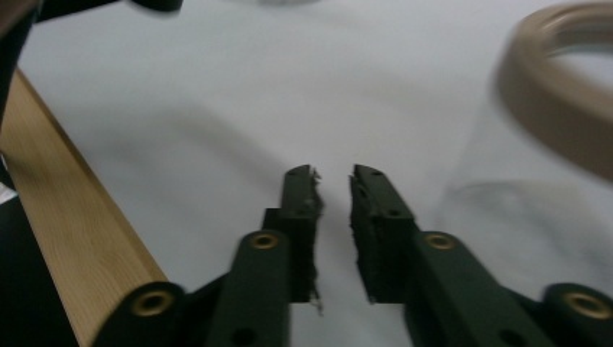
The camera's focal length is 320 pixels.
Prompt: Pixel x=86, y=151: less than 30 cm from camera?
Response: yes

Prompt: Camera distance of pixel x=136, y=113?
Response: 23.1 cm

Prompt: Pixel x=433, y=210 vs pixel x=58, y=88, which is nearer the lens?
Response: pixel x=433, y=210

